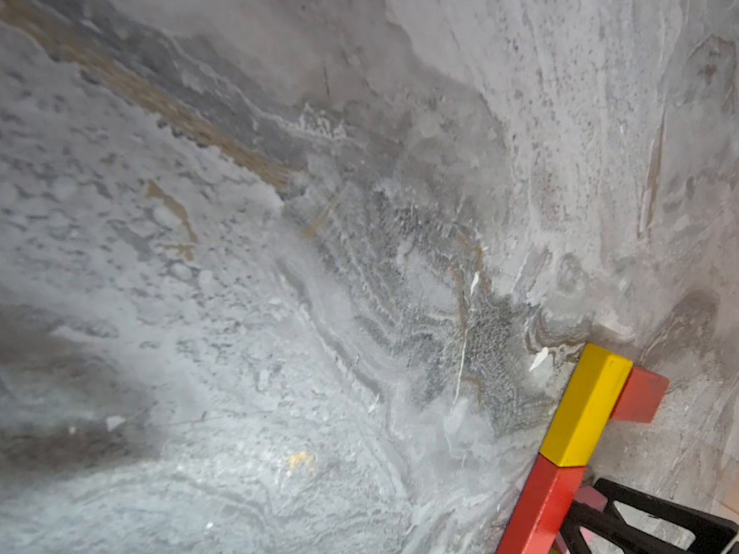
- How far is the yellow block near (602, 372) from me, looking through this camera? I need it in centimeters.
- 21.3 centimeters from the camera.
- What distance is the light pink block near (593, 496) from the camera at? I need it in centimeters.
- The depth is 27.1 centimeters.
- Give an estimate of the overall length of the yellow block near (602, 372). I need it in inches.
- Somewhere around 2.3 inches.
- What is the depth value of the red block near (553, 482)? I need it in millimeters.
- The depth is 224 millimeters.
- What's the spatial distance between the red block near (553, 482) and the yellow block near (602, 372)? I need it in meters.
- Estimated: 0.058 meters.
